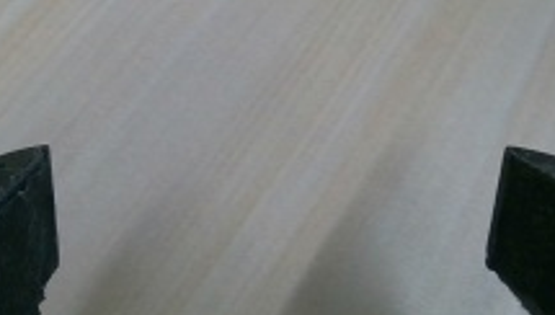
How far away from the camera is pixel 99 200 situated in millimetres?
124

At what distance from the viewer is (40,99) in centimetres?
13.0

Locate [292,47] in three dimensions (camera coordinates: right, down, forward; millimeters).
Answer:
(4, -29, 147)

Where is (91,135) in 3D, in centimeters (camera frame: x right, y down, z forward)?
(-4.4, -0.5, 12.9)

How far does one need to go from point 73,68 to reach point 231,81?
3.9 centimetres

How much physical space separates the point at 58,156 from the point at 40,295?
0.163 ft

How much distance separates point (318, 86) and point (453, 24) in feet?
0.145

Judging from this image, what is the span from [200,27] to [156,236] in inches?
2.23

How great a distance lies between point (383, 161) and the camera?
0.453 feet

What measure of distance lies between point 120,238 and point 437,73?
0.091 metres

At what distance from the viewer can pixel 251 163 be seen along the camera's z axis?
133 mm

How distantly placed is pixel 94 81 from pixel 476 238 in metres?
0.098

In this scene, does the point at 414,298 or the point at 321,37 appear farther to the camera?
the point at 321,37

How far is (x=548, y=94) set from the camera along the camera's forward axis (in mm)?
153

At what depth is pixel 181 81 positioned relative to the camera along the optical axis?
138 mm

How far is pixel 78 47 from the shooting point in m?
0.137

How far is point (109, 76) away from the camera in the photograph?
0.135 m

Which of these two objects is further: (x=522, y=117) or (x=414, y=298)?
(x=522, y=117)

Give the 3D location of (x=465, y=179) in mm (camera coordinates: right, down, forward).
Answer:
(45, 5, 140)

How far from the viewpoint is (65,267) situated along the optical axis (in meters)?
0.117

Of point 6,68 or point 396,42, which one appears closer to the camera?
point 6,68
